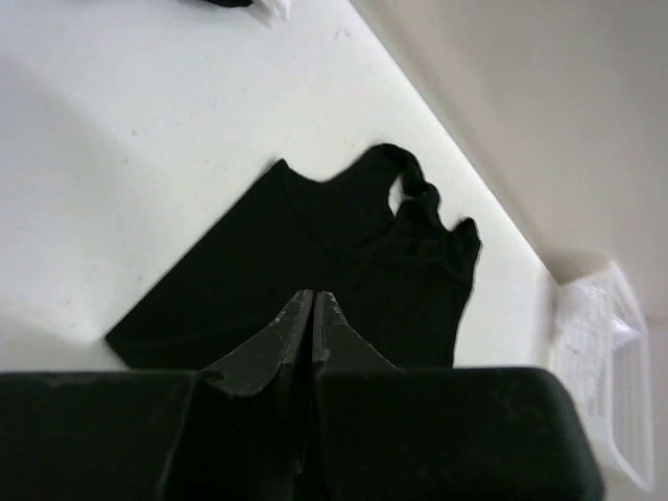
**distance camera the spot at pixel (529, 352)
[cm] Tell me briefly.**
In camera coordinates, the spot at pixel (529, 352) has a depth of 67.9 cm.

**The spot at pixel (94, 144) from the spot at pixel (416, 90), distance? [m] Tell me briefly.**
Going straight from the spot at pixel (94, 144) to the spot at pixel (416, 90) covers 0.434 m.

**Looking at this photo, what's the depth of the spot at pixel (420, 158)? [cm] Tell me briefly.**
The distance from the camera to the spot at pixel (420, 158) is 54.7 cm.

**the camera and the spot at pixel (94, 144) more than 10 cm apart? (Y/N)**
Y

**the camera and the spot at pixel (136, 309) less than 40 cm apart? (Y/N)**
Y

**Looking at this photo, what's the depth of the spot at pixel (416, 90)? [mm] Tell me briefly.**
The estimated depth of the spot at pixel (416, 90) from the camera is 566 mm.

